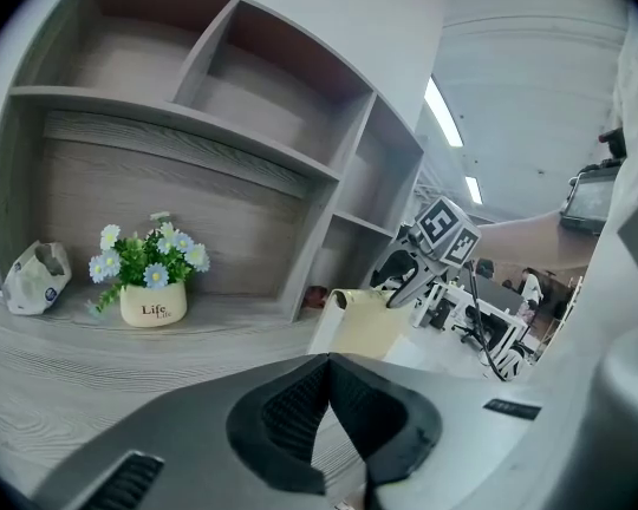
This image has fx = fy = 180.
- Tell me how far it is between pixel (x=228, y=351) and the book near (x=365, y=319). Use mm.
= 243
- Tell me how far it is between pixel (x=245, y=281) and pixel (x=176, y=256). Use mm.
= 225
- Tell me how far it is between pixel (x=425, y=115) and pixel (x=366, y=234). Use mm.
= 2667
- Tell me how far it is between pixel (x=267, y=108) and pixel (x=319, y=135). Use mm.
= 140
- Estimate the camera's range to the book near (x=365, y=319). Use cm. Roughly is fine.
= 28
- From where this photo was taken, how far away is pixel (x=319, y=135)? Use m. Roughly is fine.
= 0.40
